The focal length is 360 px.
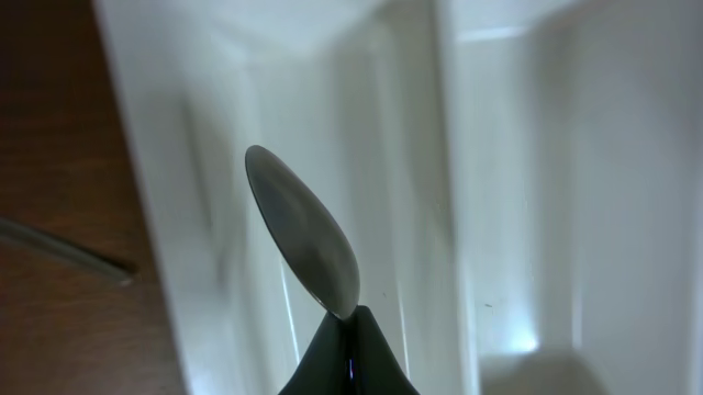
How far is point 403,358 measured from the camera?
17.2cm

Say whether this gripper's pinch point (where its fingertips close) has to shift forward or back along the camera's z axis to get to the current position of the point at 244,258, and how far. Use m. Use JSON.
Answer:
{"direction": "forward", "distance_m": 0.066}

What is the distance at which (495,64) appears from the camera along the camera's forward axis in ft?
0.495

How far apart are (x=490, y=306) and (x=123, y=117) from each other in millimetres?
185

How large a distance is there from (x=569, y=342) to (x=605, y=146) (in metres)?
0.097

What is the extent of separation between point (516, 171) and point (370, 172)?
0.216 ft

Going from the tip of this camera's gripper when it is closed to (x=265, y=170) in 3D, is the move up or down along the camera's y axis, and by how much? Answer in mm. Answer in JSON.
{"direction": "up", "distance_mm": 41}

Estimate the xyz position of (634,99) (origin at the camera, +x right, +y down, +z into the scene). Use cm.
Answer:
(12.0, -4.2, 15.1)

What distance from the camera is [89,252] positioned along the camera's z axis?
158mm

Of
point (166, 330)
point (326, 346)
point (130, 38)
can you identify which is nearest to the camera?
point (326, 346)

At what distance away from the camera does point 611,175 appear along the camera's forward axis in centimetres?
15.8

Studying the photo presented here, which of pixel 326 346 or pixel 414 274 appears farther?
pixel 414 274

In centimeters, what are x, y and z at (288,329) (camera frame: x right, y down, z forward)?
(-3.0, 6.2, 16.7)

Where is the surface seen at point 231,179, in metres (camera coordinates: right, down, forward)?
(-0.053, -0.008, 0.154)

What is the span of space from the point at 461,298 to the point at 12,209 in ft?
0.670

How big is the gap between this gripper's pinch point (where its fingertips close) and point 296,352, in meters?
0.088

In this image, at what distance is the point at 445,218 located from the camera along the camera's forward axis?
0.532ft

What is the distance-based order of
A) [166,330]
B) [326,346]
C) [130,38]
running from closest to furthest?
[326,346] → [130,38] → [166,330]

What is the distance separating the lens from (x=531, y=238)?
0.543 feet

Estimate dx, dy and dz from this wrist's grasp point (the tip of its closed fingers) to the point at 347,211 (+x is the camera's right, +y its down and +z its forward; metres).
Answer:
(-0.002, -0.028, 0.064)

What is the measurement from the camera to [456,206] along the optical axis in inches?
6.35

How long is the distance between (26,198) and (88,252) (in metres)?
0.034

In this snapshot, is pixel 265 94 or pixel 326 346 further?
pixel 265 94

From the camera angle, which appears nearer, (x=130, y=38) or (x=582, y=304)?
(x=130, y=38)

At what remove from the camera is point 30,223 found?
0.506 feet

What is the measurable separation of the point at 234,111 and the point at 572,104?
0.145m

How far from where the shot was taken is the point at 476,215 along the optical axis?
162mm
